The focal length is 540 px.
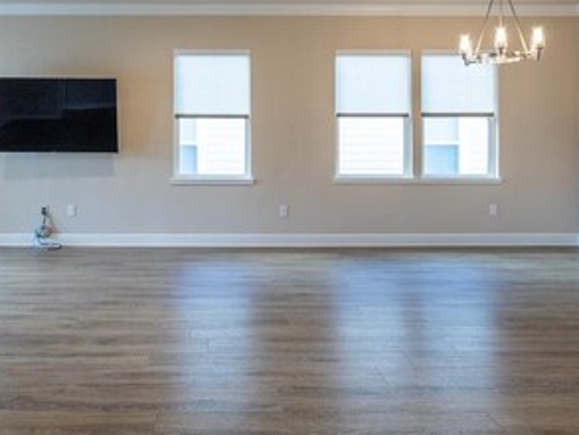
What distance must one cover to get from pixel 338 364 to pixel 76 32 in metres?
5.19

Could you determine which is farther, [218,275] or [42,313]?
[218,275]

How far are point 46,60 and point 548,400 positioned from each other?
6031 millimetres

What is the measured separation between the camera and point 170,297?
4.26 m

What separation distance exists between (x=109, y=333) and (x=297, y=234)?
3579 mm

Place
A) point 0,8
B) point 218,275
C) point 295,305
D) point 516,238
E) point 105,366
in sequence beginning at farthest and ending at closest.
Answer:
point 516,238, point 0,8, point 218,275, point 295,305, point 105,366

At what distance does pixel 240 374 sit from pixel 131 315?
4.18 feet

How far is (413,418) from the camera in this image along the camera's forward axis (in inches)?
98.2

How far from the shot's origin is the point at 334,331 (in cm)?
361

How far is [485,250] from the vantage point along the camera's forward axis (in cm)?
672

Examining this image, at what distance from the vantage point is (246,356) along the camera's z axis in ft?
10.2

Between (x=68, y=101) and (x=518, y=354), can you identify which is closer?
(x=518, y=354)

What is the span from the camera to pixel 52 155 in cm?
630

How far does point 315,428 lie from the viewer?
237 cm

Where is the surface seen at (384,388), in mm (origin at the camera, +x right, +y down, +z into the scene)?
(437, 814, 2777)

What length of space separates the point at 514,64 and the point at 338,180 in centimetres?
260

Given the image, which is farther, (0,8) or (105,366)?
(0,8)

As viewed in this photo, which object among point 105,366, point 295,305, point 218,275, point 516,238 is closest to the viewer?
point 105,366

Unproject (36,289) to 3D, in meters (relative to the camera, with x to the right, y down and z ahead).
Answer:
(-2.15, 0.60, 4.40)

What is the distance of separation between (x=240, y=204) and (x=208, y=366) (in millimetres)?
3805

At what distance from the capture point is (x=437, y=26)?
6637 mm

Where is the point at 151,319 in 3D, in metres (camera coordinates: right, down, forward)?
(-0.97, 0.69, 3.71)

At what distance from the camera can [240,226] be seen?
664cm
